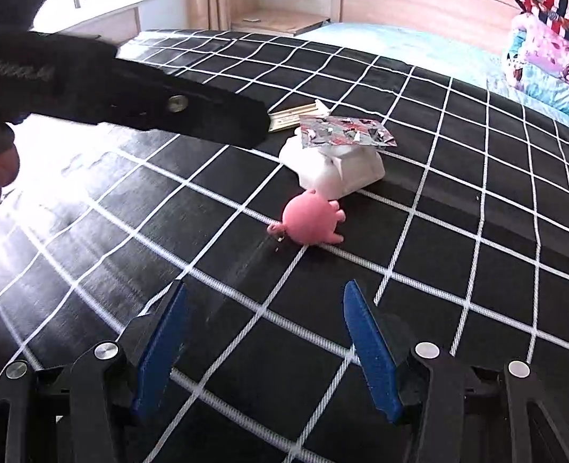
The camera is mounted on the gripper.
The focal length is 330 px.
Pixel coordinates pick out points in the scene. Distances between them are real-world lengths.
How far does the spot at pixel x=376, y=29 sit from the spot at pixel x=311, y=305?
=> 180.0 cm
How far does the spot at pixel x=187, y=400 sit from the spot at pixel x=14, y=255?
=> 16.8 cm
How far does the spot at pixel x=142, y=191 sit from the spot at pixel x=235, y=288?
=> 10.6 cm
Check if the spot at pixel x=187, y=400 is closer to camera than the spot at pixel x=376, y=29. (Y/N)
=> Y
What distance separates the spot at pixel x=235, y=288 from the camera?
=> 16.7 cm
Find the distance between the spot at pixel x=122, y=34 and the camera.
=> 124.7 cm
